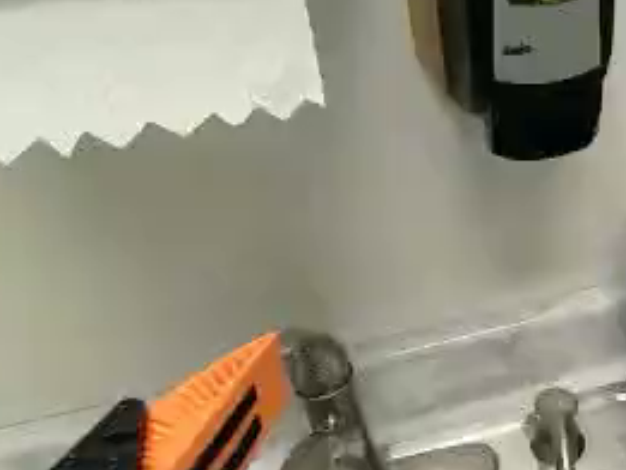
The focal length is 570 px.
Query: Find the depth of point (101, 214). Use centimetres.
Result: It's about 53.4 cm away.
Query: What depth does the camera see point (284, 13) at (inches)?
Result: The depth is 10.3 in.
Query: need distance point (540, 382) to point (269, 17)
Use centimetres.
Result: Straight line: 49.9 cm.
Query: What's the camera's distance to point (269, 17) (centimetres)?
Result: Depth: 26.3 cm.
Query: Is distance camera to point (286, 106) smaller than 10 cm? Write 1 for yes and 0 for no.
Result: 0
